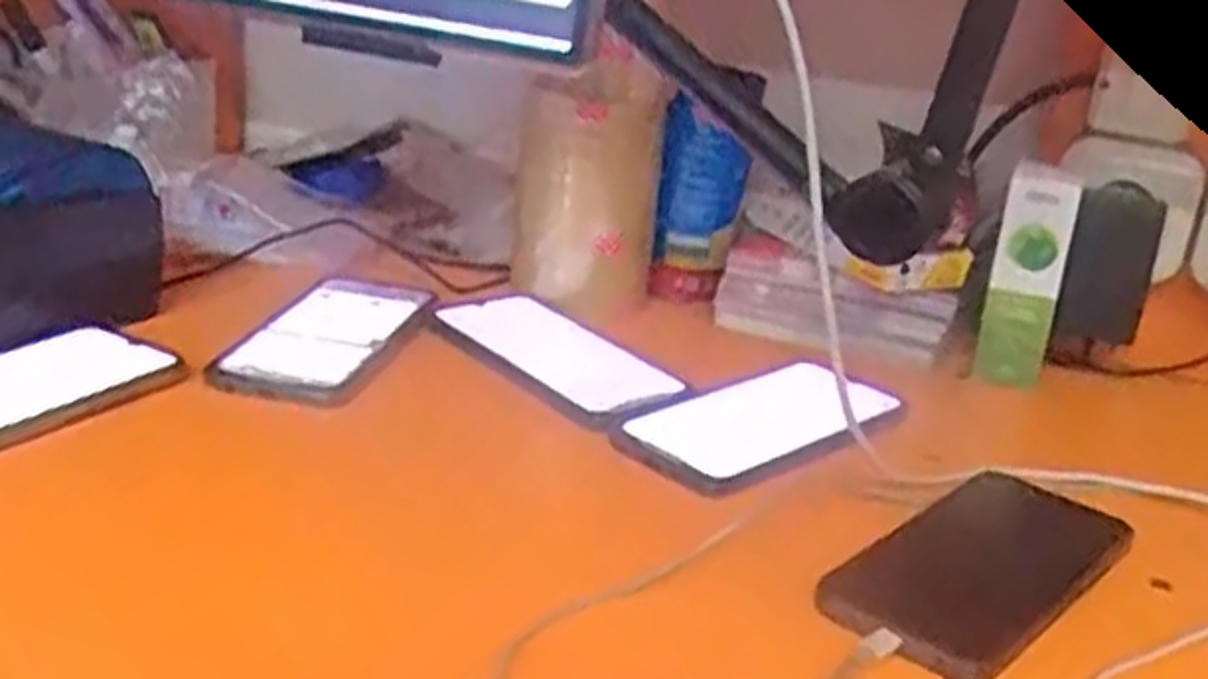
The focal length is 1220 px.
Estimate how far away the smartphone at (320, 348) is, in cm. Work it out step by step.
Opposite edges: (206, 376), (434, 297)
Physical span across the line of sight ≈ 14.3 cm
Span in pixels = √((434 - 206)² + (376 - 297)²) = 241 px
Depth = focal length × physical span / span in pixels = 1220 × 14.3 / 241 = 72.4 cm
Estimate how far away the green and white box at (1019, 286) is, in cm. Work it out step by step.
Opposite edges: (1051, 166), (1002, 385)
Physical span across the line of sight ≈ 13.9 cm
Span in pixels = √((1051 - 1002)² + (385 - 166)²) = 224 px
Depth = focal length × physical span / span in pixels = 1220 × 13.9 / 224 = 75.7 cm
